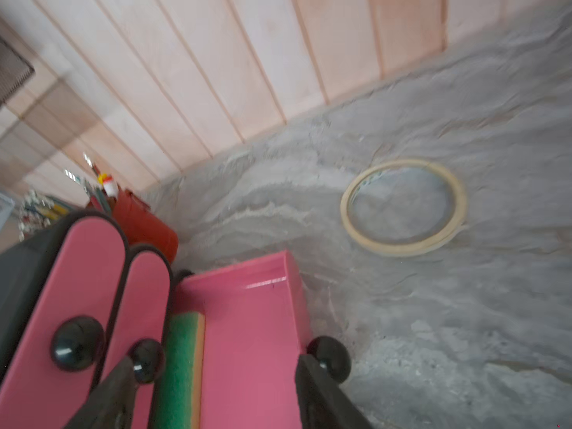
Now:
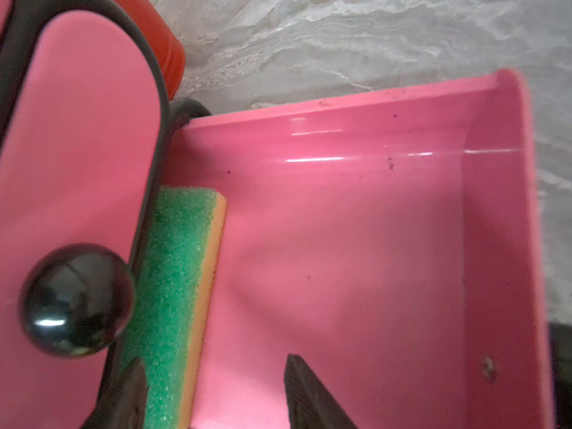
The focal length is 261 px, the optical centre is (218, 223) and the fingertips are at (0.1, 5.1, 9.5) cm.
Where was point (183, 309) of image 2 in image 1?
[187, 379]
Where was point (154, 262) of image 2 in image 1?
[169, 357]
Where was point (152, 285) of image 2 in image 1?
[169, 369]
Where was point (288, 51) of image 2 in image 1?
[229, 234]
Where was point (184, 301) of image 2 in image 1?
[186, 375]
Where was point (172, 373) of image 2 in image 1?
[184, 421]
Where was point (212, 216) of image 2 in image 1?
[197, 326]
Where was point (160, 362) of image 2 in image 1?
[177, 416]
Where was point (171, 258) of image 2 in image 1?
[178, 353]
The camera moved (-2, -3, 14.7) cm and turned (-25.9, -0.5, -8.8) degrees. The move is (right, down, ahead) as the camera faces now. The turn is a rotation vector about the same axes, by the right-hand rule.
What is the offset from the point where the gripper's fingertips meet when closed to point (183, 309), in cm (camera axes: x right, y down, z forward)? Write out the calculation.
In image 1: (187, 379)
Lens distortion: small, but non-square pixels can throw off triangulation
Depth by eye ≈ 13.3 cm
Right of the camera ≈ -1.8 cm
Down from the camera ≈ 4.1 cm
Offset = (right, down, depth) - fingertips = (-1.8, 4.1, 13.3) - (0.1, 5.1, 9.5) = (-1.9, -1.0, 3.8) cm
Between the fingers? no
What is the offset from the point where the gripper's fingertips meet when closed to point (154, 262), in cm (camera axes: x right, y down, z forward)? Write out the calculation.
In image 1: (169, 357)
Lens distortion: small, but non-square pixels can throw off triangulation
Depth by eye ≈ 14.3 cm
Right of the camera = (x - centre x) · depth / focal length = (154 - 218) · 14.3 / 261 = -3.5 cm
Down from the camera = (y - centre y) · depth / focal length = (262 - 223) · 14.3 / 261 = 2.1 cm
Offset = (right, down, depth) - fingertips = (-3.5, 2.1, 14.3) - (0.1, 5.1, 9.5) = (-3.6, -3.0, 4.8) cm
Between the fingers? no
